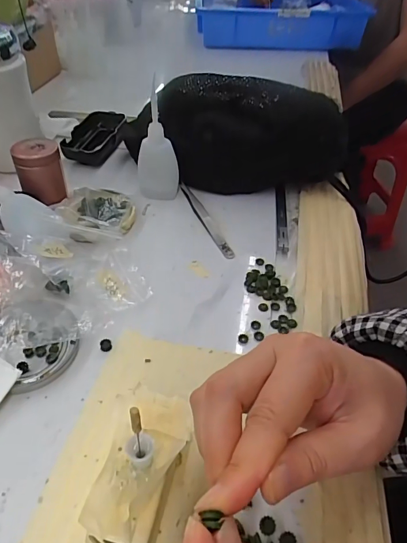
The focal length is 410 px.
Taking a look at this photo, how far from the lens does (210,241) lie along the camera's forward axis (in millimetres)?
406

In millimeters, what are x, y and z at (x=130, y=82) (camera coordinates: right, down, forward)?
(-169, -438, 939)

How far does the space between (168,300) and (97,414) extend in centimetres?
10.7

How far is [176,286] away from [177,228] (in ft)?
0.29

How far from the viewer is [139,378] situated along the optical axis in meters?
0.29

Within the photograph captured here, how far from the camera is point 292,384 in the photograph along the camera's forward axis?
17.5 centimetres

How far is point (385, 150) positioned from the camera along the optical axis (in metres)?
1.43

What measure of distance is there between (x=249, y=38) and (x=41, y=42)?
16.73 inches

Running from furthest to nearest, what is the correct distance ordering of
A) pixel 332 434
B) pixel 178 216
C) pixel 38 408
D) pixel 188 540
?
pixel 178 216
pixel 38 408
pixel 332 434
pixel 188 540

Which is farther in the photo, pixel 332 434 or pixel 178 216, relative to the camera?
pixel 178 216

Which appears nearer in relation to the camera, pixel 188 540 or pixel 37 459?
pixel 188 540

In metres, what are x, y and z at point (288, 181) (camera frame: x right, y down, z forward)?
(0.098, -0.104, 0.470)

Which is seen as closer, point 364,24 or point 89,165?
point 89,165

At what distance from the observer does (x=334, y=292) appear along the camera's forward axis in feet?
1.16

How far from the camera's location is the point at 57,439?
0.26m

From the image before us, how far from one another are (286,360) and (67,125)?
49.2 centimetres

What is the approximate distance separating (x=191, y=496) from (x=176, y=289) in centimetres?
16.2

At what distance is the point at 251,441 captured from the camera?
0.16 m

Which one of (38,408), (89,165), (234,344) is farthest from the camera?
(89,165)

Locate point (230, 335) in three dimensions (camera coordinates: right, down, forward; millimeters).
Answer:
(21, 51, 323)

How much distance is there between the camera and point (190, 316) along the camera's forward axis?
333mm

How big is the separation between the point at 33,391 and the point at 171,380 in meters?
0.10

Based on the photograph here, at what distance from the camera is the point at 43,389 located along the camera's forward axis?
0.28 m
